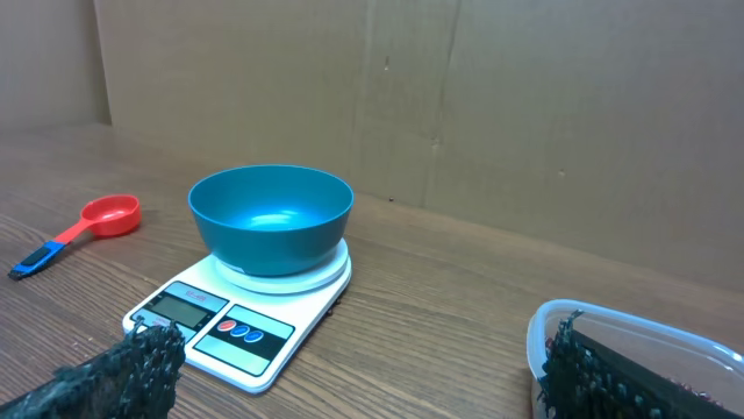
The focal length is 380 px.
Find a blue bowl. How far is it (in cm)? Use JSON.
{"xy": [271, 218], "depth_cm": 45.8}
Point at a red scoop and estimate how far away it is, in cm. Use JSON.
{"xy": [80, 227], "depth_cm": 44.3}
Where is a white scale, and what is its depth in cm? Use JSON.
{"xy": [227, 326], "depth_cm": 32.9}
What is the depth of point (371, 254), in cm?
49.9
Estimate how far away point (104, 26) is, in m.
0.820
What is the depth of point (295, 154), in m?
0.727
